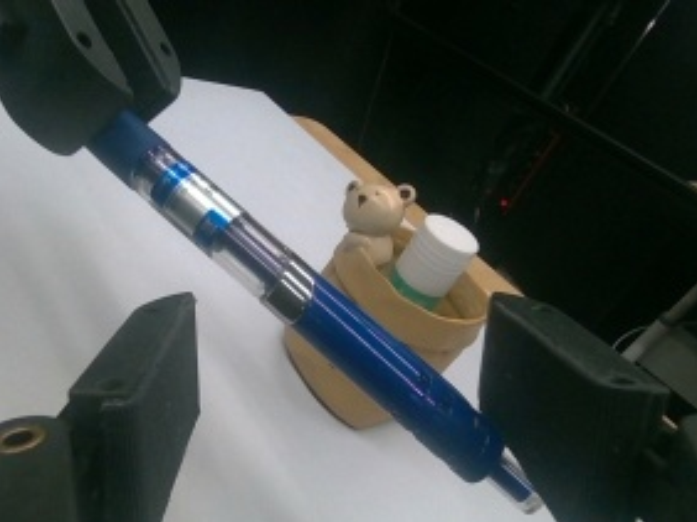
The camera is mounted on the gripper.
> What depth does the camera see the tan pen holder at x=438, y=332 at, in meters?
0.227 m
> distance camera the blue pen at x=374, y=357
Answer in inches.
3.5 in
